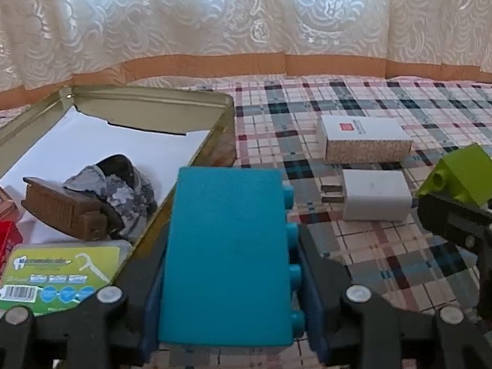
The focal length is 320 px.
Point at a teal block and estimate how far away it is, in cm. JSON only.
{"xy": [226, 292], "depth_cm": 8.6}
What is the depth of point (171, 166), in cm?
25.6
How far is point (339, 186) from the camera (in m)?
0.222
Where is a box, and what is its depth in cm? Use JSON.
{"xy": [346, 138], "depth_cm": 24.7}
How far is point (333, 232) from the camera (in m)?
0.200
